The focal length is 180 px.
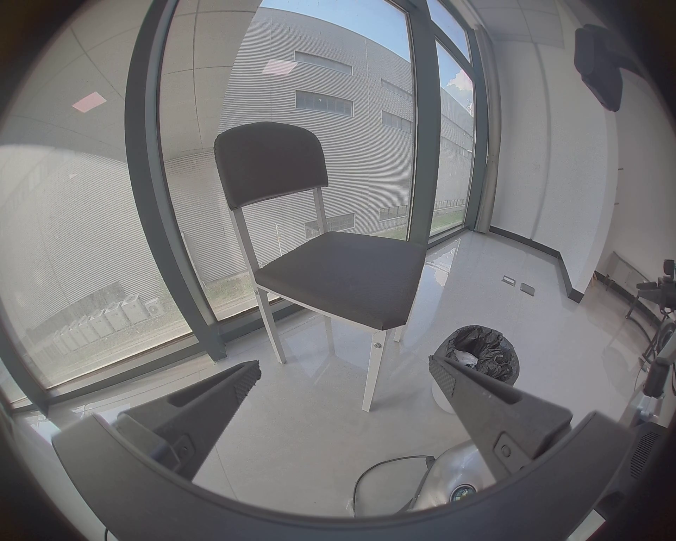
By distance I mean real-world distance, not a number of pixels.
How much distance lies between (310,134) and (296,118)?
0.756 ft

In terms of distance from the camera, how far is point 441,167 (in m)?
1.39

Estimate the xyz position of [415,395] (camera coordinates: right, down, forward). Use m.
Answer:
(0.265, 0.427, 0.524)

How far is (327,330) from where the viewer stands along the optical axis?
803 mm

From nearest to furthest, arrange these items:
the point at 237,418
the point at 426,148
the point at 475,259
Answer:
the point at 237,418, the point at 426,148, the point at 475,259

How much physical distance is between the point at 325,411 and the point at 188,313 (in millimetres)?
566

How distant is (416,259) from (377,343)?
0.781 ft

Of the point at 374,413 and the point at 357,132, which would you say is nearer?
the point at 374,413

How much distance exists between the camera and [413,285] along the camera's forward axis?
35.9cm

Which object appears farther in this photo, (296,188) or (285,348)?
(285,348)

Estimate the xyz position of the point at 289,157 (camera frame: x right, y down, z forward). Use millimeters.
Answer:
(-137, -322, 455)

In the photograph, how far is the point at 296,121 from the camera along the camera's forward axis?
622 millimetres

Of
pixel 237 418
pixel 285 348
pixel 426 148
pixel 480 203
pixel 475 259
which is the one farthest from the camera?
pixel 480 203

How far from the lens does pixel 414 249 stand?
0.49 m

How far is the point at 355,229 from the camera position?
1.07 m

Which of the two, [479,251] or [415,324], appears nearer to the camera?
[415,324]

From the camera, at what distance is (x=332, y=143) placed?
2.496ft

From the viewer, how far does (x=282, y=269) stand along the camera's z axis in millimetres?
423

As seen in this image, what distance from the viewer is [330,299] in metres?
0.32

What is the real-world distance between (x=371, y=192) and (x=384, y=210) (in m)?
0.18

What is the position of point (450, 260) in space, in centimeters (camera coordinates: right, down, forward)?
(95.1, -9.7, 139.4)

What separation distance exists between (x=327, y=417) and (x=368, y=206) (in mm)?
1050

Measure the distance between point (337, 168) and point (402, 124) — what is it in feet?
2.07
